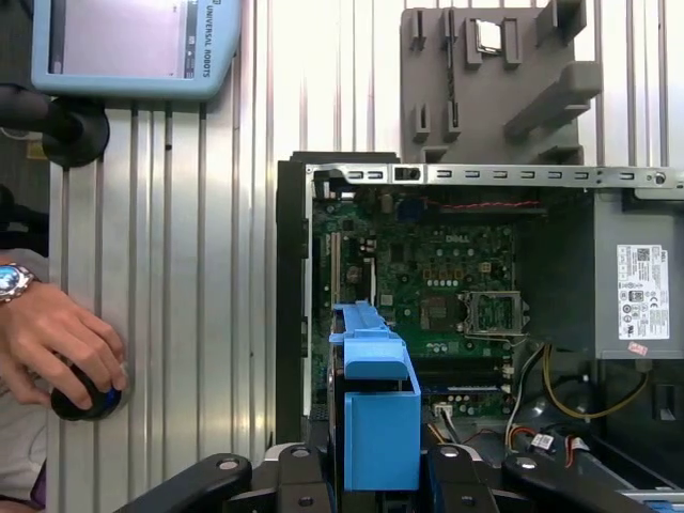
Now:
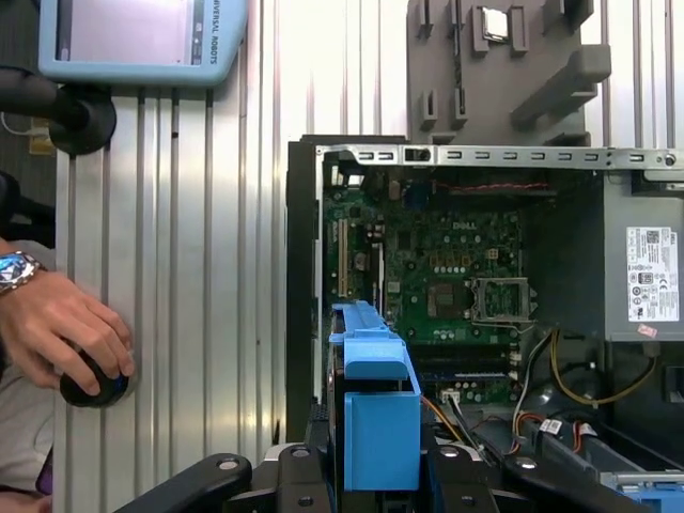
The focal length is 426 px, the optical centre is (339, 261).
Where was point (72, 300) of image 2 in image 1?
[64, 314]
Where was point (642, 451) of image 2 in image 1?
[634, 467]
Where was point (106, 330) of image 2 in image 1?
[98, 344]
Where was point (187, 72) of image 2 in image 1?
[180, 85]
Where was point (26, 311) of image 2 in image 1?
[18, 325]
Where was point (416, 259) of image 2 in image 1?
[409, 272]
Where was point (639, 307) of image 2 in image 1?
[629, 325]
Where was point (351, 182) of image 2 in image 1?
[344, 195]
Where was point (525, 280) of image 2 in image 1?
[518, 293]
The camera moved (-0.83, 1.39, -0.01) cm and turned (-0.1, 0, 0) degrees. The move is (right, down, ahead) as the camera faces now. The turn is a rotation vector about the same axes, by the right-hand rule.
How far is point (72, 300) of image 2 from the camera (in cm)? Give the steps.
In image 1: (64, 314)
Lens distortion: small
Corrected for the turn = (64, 314) rotated by (0.1, 0, 0) degrees = (64, 313)
Shift in y = 313 - 300 = 13 px
Pixels from centre = 313 - 261 = 52 px
Depth = (focal length · move down - pixels from centre · move ahead) / shift = (426 · 1.39 - 52 · (-0.01)) / 13 = (592.14 - (-0.52)) / 13 = 592.66 / 13 = 45.6 cm
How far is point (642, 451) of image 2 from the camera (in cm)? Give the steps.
In image 1: (634, 467)
Lens distortion: small
Corrected for the turn = (634, 467) rotated by (0.1, 0, 0) degrees = (634, 466)
Shift in y = 466 - 451 = 15 px
Pixels from centre = 466 - 261 = 205 px
Depth = (focal length · move down - pixels from centre · move ahead) / shift = (426 · 1.39 - 205 · (-0.01)) / 15 = (592.14 - (-2.05)) / 15 = 594.19 / 15 = 39.6 cm
